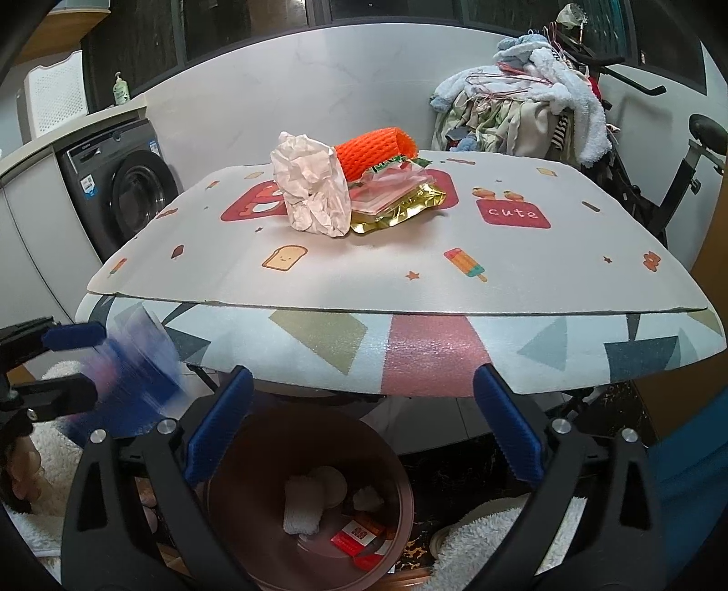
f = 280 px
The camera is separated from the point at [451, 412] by 622 millimetres.
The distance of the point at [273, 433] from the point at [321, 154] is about 363 millimetres.
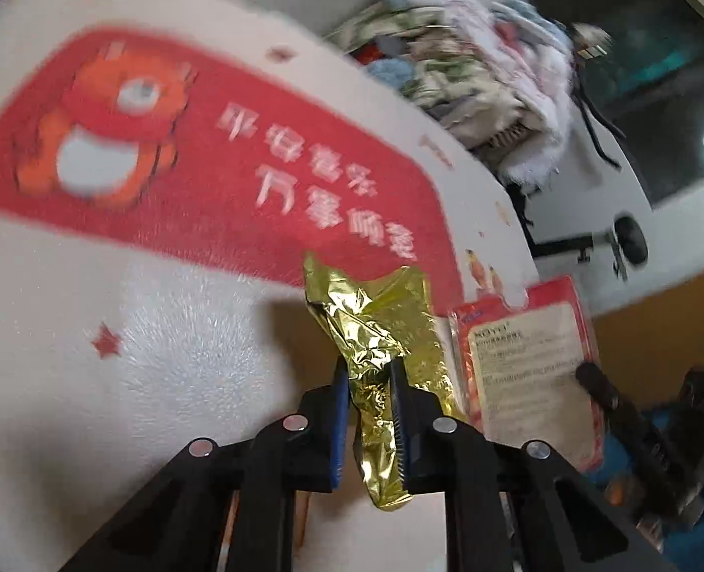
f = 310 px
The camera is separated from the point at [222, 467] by 65 millimetres.
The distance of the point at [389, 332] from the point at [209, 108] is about 168 millimetres.
